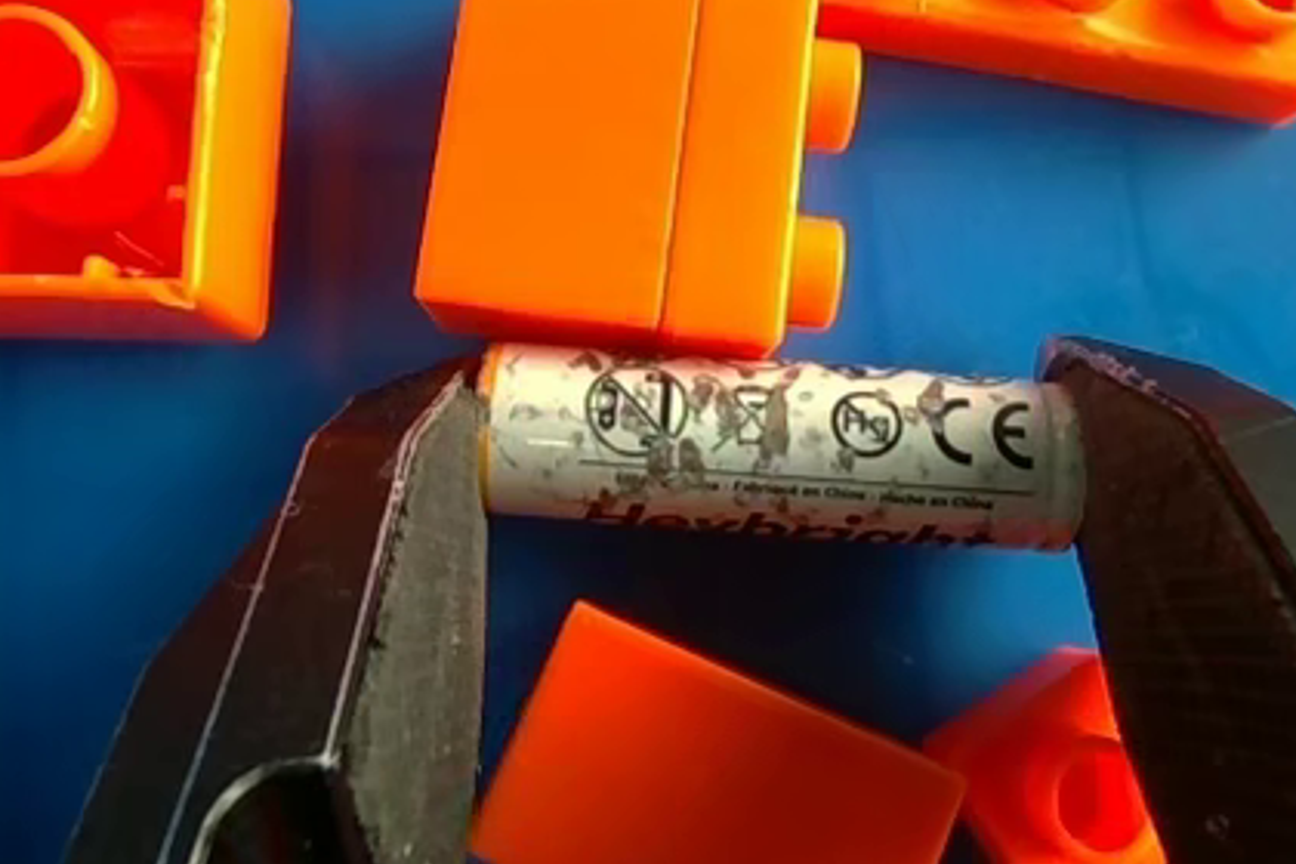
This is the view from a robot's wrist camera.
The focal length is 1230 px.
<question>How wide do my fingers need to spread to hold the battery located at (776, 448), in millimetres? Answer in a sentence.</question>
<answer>The span of the battery located at (776, 448) from edge to edge is 13 millimetres.</answer>
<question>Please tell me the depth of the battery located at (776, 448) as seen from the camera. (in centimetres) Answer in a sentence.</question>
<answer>The camera is separated from the battery located at (776, 448) by 9.4 centimetres.</answer>
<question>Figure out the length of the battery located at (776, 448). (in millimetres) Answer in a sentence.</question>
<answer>Measured end to end, the battery located at (776, 448) is approximately 47 millimetres.</answer>
